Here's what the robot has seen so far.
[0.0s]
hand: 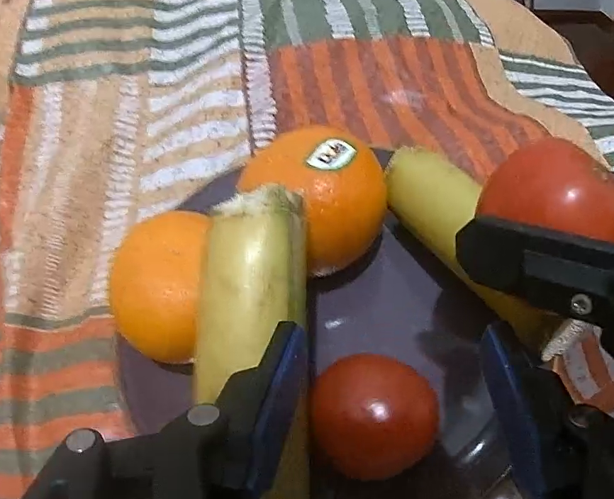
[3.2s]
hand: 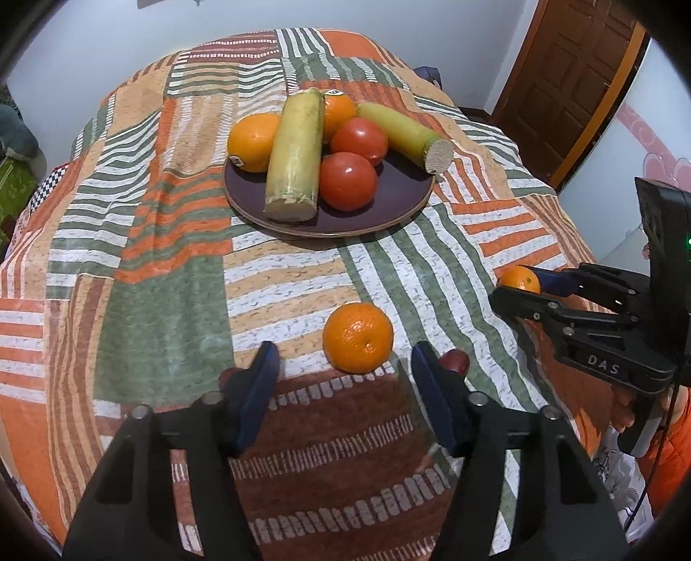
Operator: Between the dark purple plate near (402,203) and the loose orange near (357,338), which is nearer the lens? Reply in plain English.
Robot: the loose orange
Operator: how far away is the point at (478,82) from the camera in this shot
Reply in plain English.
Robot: The camera is 138.5 centimeters from the point at (478,82).
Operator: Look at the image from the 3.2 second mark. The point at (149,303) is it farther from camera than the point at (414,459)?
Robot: yes
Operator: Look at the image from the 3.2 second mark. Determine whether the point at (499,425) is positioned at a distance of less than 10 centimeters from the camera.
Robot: yes
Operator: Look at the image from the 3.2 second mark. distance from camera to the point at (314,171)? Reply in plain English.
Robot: Approximately 16.9 centimeters.
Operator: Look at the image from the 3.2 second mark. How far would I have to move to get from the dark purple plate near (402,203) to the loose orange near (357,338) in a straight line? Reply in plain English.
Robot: Around 12.5 centimeters.
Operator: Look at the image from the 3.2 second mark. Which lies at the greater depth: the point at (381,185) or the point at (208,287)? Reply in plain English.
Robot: The point at (381,185) is deeper.
